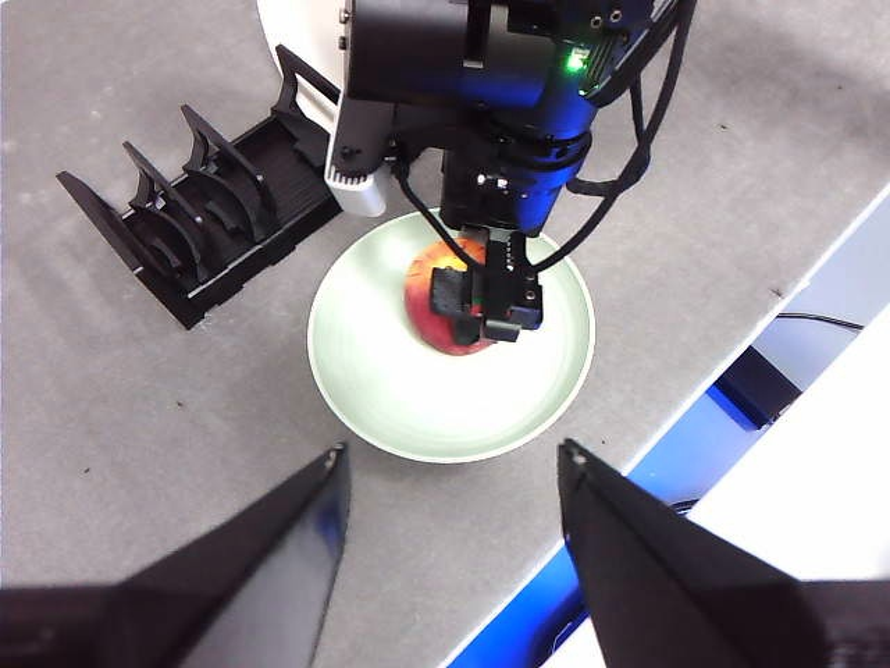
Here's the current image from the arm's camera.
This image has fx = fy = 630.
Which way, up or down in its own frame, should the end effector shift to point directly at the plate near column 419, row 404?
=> down
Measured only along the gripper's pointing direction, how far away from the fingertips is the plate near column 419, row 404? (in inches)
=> 11.4 in
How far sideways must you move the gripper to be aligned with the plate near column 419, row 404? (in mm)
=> left 26 mm
